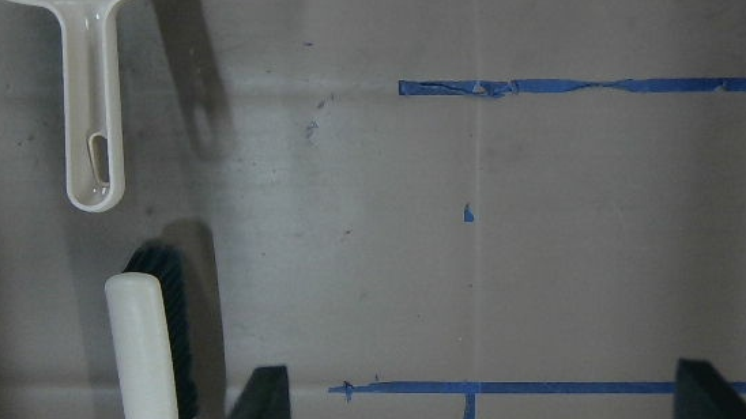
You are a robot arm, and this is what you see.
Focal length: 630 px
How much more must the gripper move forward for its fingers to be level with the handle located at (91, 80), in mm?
229 millimeters
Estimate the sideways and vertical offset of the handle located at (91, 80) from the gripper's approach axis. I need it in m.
0.218 meters to the left, then 0.079 meters up
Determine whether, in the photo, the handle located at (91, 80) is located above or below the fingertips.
above
